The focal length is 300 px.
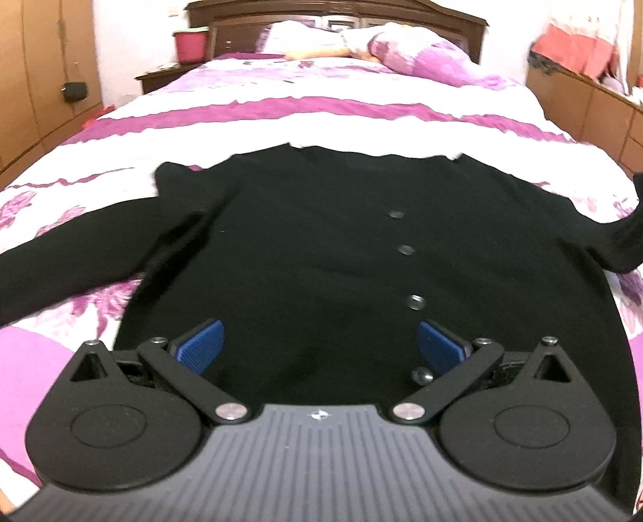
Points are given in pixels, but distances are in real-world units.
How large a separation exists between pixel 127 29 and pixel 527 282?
2.78m

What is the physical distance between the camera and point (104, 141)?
19.67 inches

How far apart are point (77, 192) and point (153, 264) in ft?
0.94

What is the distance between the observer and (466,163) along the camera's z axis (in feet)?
1.25

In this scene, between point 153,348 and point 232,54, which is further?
point 232,54

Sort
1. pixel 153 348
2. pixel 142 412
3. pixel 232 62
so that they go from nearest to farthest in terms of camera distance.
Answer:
pixel 142 412 < pixel 153 348 < pixel 232 62

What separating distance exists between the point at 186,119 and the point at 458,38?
2.04 m

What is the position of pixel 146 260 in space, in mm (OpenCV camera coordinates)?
(-142, 7, 216)

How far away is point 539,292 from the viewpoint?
212 mm

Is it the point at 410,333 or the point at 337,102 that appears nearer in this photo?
the point at 410,333

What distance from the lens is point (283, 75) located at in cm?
101.4

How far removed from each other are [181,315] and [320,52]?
5.162ft

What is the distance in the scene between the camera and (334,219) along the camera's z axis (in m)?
0.28

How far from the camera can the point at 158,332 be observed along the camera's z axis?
6.91 inches

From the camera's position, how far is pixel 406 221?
0.28 m

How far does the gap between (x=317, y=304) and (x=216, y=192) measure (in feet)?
0.57

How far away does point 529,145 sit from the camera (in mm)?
471

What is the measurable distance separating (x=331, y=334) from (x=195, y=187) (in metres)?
0.21

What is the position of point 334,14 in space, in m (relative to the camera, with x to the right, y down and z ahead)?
(0.088, -1.604, 1.562)

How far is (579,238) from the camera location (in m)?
0.26

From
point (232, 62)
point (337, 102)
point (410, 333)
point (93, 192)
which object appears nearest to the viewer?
point (410, 333)

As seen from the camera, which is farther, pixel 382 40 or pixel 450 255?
pixel 382 40

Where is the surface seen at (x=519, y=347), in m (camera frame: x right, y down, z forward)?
(0.142, 0.068, 0.173)
